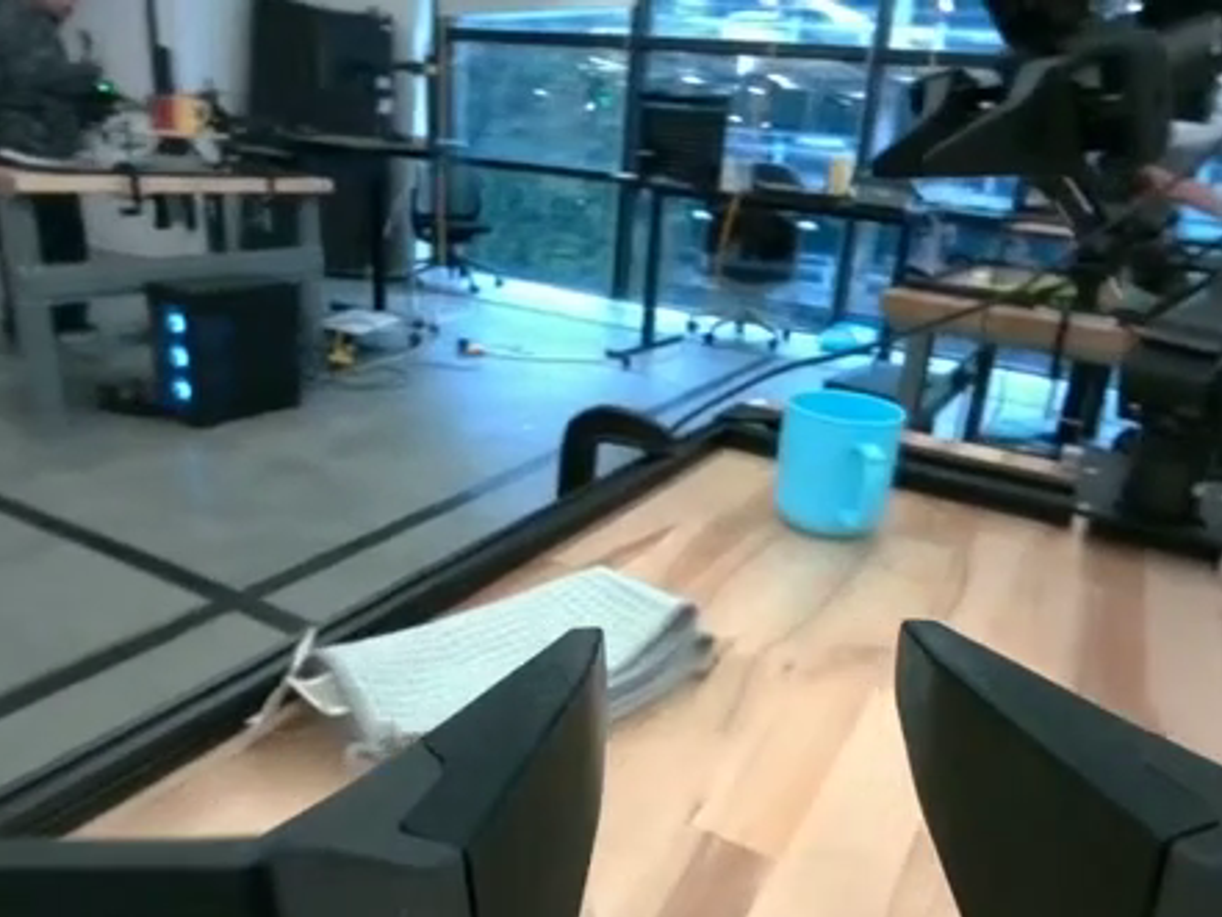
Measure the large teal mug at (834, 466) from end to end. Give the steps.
Real size ≈ 10.6 cm
Opposite edges: (821, 532), (849, 394)
Size in pixels = √((849 - 821)² + (532 - 394)²) = 141 px
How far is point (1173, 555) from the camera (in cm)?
68.1
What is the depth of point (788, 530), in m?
0.66
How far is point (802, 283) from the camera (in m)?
5.15
